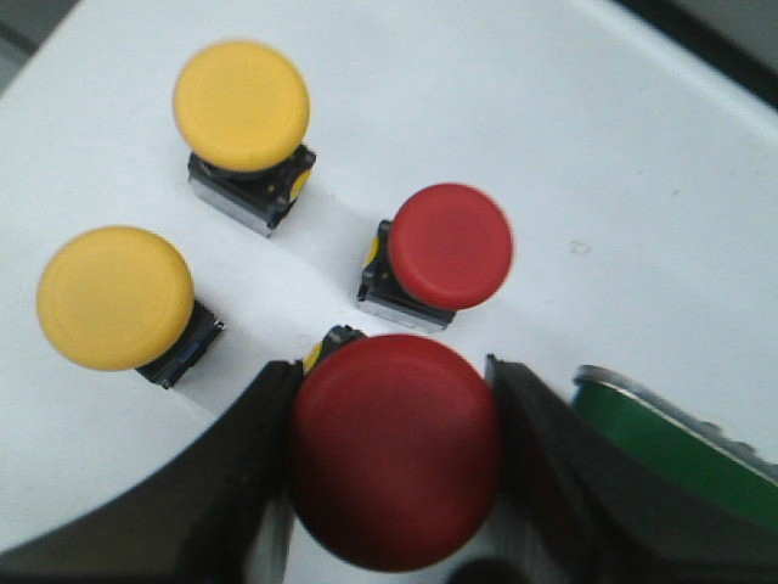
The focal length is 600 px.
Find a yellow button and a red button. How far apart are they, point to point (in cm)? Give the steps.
Yellow button: at (117, 288), depth ≈ 15.7 cm
Red button: at (395, 450), depth ≈ 10.0 cm
Gap across the image ≈ 7.6 cm
Depth gap = 15.7 - 10.0 = 5.7 cm
Straight-line distance = √(gap across the image² + depth gap²) = √(7.6² + 5.7²) = 9.5 cm
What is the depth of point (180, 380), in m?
0.226
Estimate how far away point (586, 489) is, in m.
0.069
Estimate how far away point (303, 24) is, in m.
0.266
